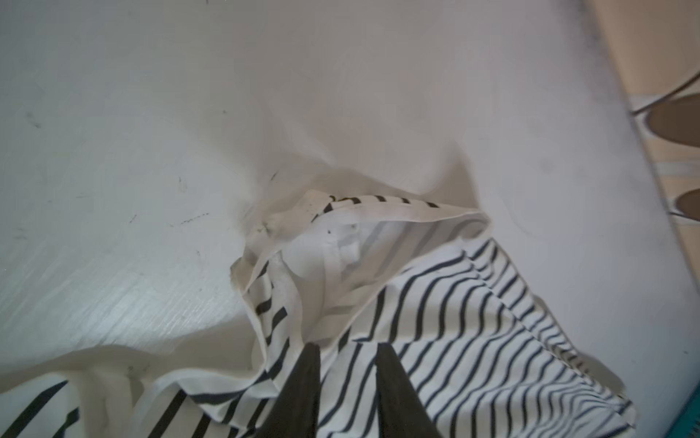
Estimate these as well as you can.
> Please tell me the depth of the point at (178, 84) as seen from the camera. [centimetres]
11.8 cm
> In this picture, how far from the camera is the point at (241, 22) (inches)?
4.8 in
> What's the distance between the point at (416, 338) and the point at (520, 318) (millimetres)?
114 mm
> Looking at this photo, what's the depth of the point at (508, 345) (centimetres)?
22.4 cm
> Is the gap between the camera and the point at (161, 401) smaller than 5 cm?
No
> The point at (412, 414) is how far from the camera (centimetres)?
6.1 cm
